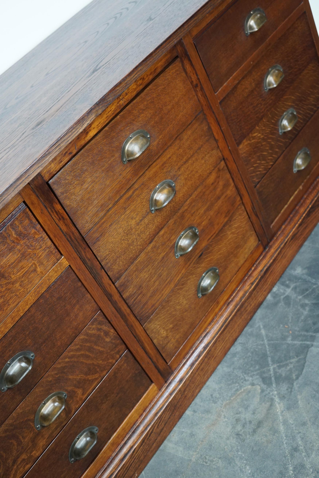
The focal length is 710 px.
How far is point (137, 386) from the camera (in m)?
1.881
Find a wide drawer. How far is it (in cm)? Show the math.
Location: (105, 148)
Edge pixels: (67, 210), (187, 80)
Apparent span = sqrt((187 - 67)^2 + (210 - 80)^2) = 177 px
Actual span ≈ 42.0 cm
Depth = focal length * actual span / apparent span = 710 * 42.0 / 177 = 168.5 cm
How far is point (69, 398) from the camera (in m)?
1.690
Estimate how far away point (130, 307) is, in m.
1.803
